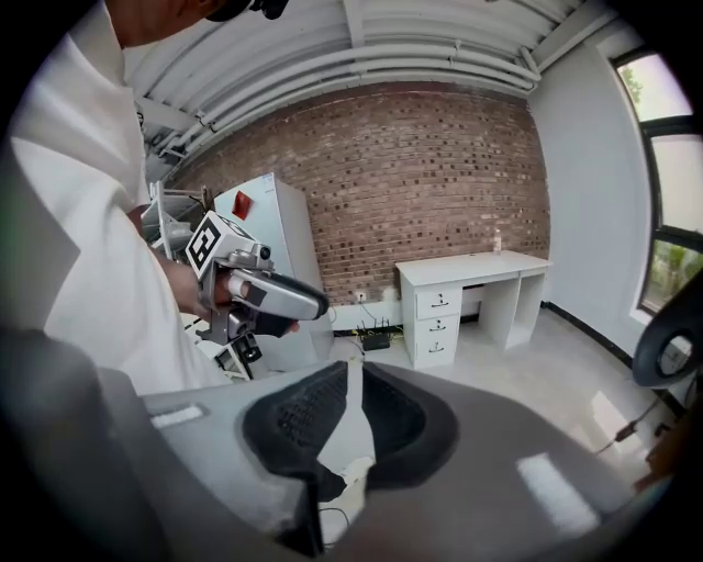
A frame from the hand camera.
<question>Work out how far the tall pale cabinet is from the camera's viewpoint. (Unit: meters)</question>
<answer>1.00 m.</answer>
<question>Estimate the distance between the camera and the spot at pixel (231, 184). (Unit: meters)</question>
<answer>1.44 m.</answer>
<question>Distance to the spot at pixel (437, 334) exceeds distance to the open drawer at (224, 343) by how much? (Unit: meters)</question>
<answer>Open drawer not found.</answer>
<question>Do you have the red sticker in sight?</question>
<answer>Yes.</answer>
